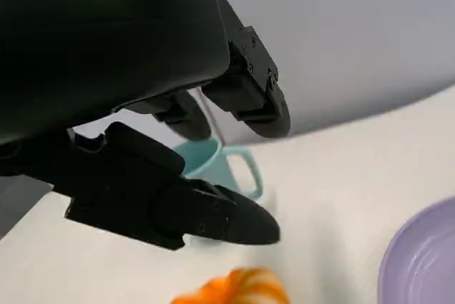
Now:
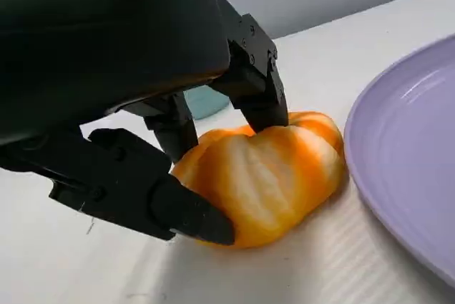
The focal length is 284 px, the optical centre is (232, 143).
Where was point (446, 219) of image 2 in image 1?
out of view
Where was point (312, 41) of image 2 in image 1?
[306, 155]
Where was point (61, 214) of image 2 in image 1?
out of view
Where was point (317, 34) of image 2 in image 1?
[310, 147]
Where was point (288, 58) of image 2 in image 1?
[288, 175]
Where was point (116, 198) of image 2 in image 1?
on the gripper
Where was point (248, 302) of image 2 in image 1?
out of view
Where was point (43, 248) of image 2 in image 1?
out of view
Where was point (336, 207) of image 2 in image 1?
out of view
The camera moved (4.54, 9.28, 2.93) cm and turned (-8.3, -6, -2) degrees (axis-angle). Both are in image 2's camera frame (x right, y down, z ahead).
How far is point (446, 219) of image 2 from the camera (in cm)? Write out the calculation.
Match in image 1: out of view, so can't triangulate
Estimated depth ≈ 11.6 cm
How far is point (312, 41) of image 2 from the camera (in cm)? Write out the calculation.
Match in image 1: (306, 155)
Lens distortion: small
Without the rotation = (306, 155) rotated by (8.3, 6, 2) degrees = (339, 117)
Disparity in y = 117 − 41 = 76 px
Pixels from centre = 117 − 143 = -26 px
Depth = (focal length × move down − pixels from centre × move ahead) / disparity = (284 × 9.28 − (-26) × 2.93) / 76 = (2635.52 − (-76.18)) / 76 = 2711.7 / 76 = 35.7 cm
